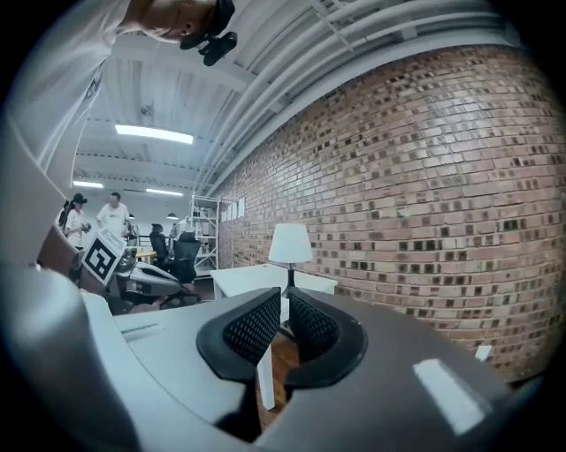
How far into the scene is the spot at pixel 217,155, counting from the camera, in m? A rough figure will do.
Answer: 2.22 m.
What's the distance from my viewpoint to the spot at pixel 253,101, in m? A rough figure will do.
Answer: 1.48 m.
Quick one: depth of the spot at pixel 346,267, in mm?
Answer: 789 mm.
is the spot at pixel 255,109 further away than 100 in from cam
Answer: No.
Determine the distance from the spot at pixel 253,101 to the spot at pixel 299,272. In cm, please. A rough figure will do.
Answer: 223 cm.
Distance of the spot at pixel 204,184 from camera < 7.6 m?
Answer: Yes.
